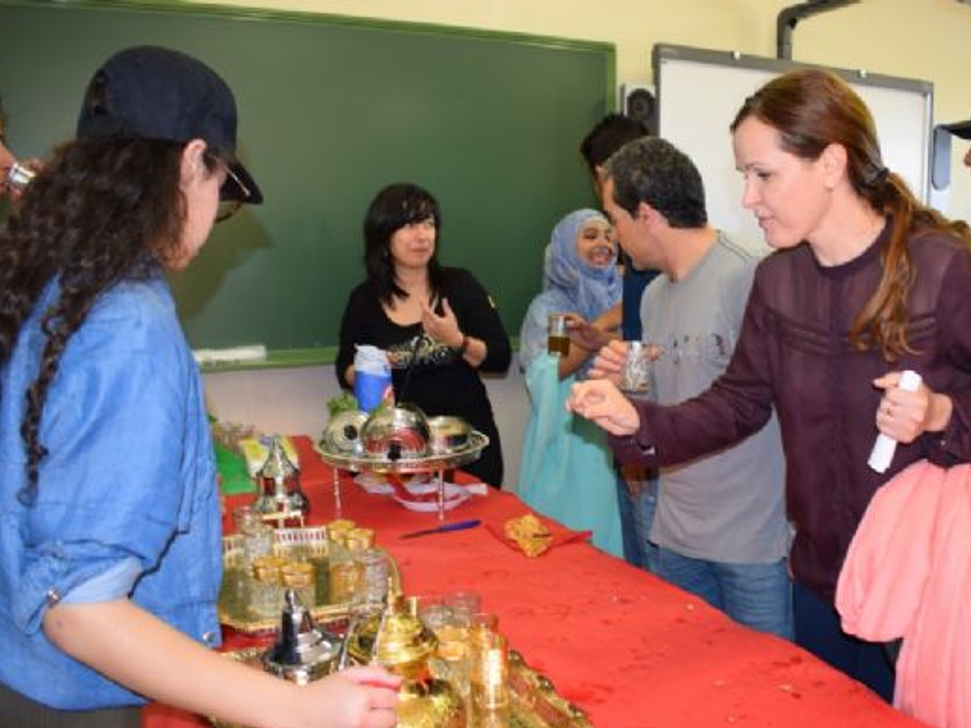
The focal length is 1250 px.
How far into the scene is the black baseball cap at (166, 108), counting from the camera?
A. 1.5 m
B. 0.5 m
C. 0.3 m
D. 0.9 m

A.

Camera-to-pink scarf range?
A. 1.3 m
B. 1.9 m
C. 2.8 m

B.

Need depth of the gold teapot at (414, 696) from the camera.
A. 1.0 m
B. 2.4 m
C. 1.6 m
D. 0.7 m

C.

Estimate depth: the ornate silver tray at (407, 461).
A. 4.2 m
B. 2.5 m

B.

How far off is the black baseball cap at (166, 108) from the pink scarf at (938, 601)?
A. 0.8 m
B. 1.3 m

B.

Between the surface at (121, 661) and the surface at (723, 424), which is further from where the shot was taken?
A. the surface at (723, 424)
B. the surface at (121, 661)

A.

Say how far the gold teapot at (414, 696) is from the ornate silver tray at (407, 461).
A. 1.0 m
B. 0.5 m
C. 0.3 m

A.

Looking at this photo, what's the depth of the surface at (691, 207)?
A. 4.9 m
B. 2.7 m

B.

